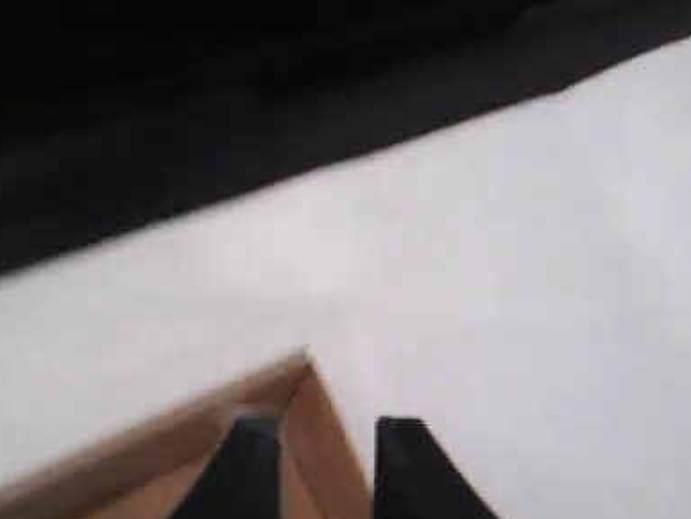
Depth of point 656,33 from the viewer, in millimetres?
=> 425 millimetres.
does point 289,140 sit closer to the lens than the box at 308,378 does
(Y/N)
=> N.
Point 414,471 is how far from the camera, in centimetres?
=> 9.9 centimetres.
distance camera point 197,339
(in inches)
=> 11.7 inches.
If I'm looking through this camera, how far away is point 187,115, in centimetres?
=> 32.0 centimetres.
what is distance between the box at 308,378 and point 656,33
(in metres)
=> 0.268 metres.
